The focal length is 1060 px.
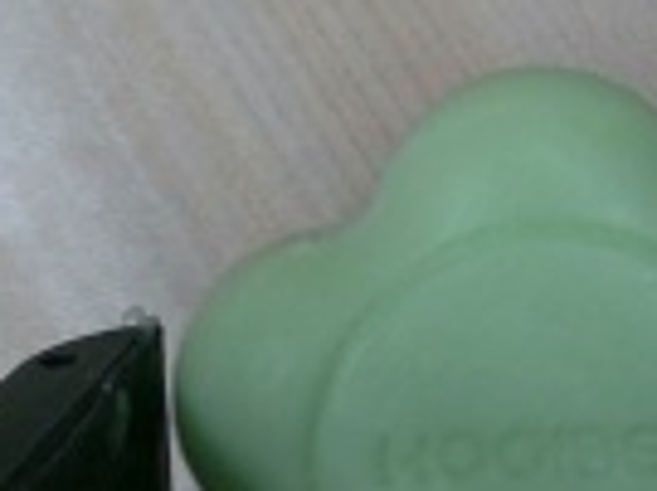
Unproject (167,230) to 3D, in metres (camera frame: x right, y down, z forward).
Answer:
(-0.018, -0.001, 0.122)

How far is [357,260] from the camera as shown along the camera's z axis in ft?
0.286

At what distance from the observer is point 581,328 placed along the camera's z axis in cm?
8.1

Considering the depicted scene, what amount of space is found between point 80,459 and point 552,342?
0.119 ft

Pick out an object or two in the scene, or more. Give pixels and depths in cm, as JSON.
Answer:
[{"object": "green flower-shaped soap", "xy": [552, 439], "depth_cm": 8.1}]

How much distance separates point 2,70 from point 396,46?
0.044 metres

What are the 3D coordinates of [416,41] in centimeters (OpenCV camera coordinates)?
(1.0, -2.3, 11.9)

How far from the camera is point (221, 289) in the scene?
0.307 feet

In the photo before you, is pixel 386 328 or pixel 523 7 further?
pixel 523 7

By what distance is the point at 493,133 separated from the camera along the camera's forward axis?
0.086 m

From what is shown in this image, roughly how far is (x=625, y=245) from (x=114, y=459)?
4.3 centimetres

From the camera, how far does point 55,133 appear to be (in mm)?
124

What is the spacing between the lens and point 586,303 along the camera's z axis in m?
0.081

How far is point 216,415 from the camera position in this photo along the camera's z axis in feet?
0.297

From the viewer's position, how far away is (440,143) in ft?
0.288

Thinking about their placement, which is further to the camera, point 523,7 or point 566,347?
point 523,7

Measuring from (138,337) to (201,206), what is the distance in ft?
0.105
